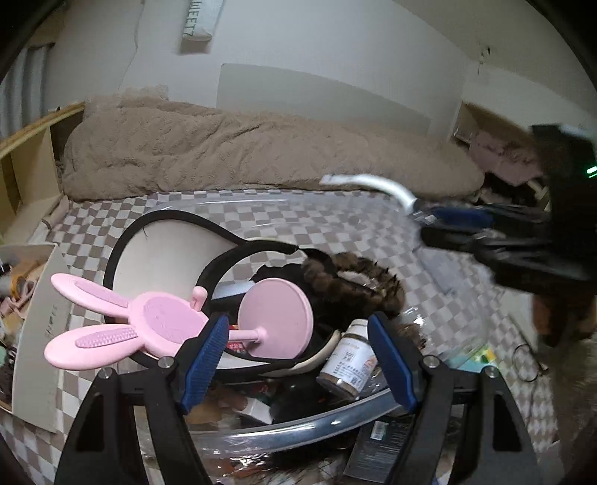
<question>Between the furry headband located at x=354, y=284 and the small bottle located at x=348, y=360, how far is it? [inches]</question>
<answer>4.7 inches or so.</answer>
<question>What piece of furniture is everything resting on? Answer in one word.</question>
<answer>Bed</answer>
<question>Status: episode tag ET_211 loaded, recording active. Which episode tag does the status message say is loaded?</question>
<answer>Episode tag ET_211</answer>
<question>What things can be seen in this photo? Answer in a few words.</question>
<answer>Pink bunny-shaped item, white visor with black trim, labelled bottle, brown furry band, clear container, rolled-up bedding, shelves</answer>
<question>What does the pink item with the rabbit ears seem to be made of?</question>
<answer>It seems to be made of plastic.</answer>
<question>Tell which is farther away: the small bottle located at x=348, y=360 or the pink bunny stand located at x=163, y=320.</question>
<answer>the small bottle</answer>
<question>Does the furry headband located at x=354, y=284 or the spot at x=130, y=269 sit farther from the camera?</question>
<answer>Farther: the furry headband located at x=354, y=284</answer>
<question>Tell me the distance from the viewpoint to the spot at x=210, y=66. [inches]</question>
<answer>Estimated at 25.7 inches.</answer>
